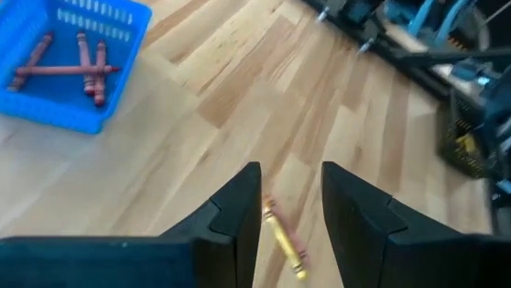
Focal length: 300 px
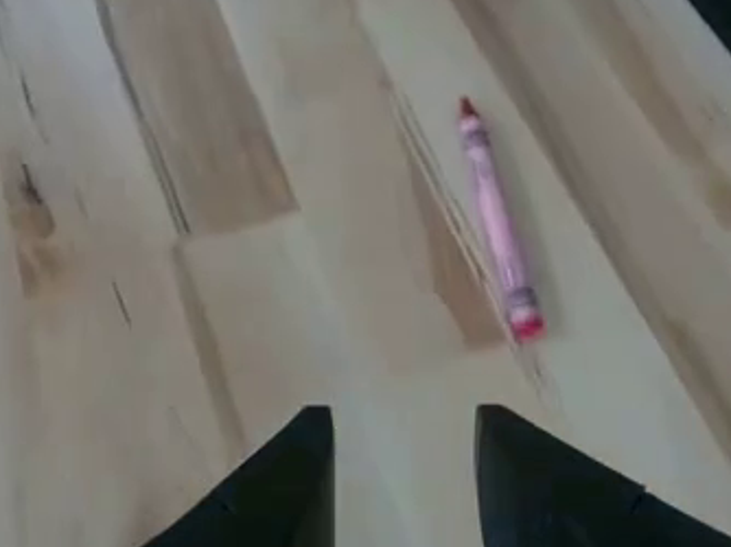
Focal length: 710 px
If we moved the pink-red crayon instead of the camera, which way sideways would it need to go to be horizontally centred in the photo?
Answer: left
